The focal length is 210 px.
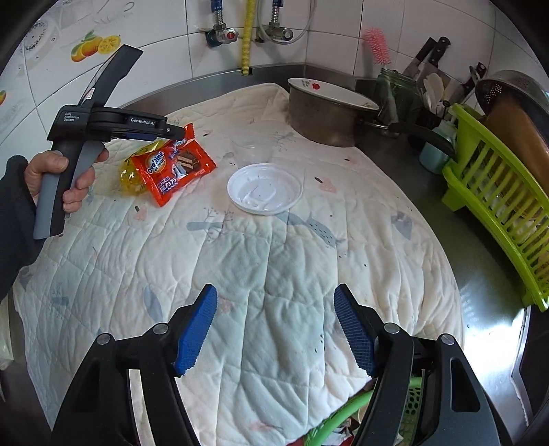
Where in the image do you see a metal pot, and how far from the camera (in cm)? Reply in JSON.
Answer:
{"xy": [326, 113], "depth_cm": 31.0}

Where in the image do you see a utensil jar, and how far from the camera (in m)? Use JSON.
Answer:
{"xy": [395, 93], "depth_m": 0.352}

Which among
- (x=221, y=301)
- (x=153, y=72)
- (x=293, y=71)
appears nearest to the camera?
(x=221, y=301)

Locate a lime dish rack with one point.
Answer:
[498, 206]

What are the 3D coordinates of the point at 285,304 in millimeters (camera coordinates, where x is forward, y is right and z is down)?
(195, 11, 68)

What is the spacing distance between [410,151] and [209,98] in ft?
1.573

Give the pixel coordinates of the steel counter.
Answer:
(480, 292)

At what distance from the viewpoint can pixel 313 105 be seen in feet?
1.017

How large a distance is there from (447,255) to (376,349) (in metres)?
0.285

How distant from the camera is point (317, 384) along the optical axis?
15.0 centimetres

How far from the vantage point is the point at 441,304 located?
0.185 meters

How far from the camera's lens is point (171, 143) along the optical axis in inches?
10.02

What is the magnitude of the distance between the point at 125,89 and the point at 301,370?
20.10 inches

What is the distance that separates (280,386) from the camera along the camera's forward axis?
0.491ft

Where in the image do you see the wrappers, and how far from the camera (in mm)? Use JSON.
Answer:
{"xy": [172, 168], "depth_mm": 261}

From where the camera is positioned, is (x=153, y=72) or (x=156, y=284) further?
(x=153, y=72)

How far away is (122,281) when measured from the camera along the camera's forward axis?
200mm

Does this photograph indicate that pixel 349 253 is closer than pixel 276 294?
No

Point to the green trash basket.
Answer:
[347, 412]

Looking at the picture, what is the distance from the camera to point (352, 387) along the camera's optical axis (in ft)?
0.493

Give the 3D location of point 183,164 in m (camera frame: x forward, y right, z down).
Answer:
(0.273, -0.130, -0.099)

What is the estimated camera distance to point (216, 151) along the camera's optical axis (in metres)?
0.344
